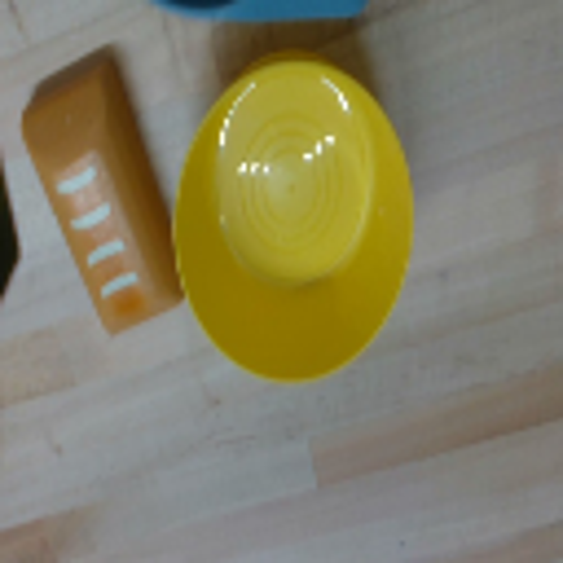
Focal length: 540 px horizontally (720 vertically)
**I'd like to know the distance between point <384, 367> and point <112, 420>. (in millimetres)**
around 171 millimetres

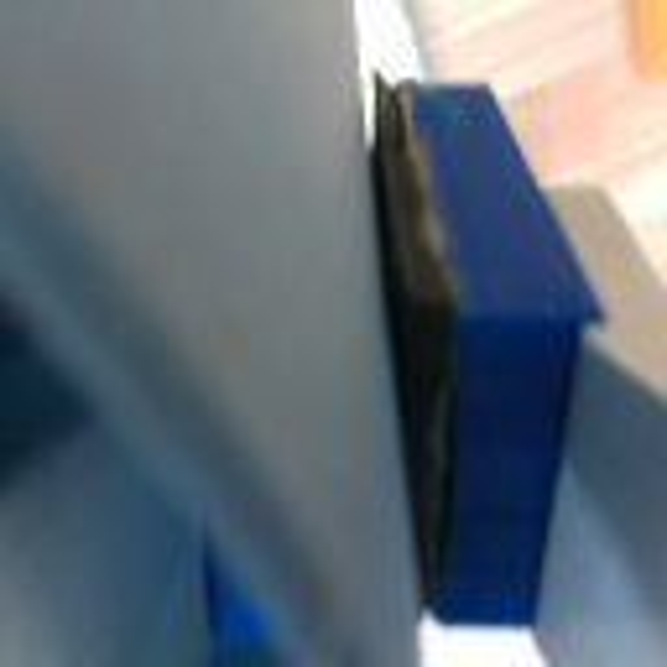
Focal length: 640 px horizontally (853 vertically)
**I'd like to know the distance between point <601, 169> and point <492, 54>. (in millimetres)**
around 68 millimetres

